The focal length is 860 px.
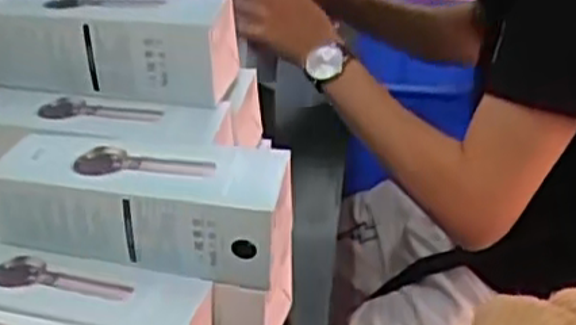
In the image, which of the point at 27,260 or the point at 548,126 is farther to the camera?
the point at 548,126

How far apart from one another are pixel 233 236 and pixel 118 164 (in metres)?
0.08

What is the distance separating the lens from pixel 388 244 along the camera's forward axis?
105.9 cm

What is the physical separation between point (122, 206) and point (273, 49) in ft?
1.40

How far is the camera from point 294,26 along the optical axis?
2.912ft

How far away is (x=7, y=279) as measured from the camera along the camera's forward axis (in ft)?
1.56

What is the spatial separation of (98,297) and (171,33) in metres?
0.17

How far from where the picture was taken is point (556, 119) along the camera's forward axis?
0.72 metres

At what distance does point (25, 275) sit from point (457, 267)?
0.53m

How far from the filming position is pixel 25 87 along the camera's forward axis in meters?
0.57

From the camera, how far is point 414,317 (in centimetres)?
89.0

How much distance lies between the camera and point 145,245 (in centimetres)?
48.6

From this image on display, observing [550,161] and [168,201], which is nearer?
[168,201]

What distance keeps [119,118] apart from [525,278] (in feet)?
1.52

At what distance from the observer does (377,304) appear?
0.93 m

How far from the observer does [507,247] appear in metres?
0.80

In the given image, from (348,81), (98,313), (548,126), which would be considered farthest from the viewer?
(348,81)

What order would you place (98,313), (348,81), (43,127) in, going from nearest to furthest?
(98,313) → (43,127) → (348,81)

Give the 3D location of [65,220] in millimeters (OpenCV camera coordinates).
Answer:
(-125, 32, 490)

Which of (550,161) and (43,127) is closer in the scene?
(43,127)

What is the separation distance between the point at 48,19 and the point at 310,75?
1.210ft

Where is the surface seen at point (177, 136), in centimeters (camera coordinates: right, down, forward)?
(-6.8, -1.6, 53.1)

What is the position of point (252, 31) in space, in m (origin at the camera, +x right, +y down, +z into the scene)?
(-0.036, -0.133, 0.874)
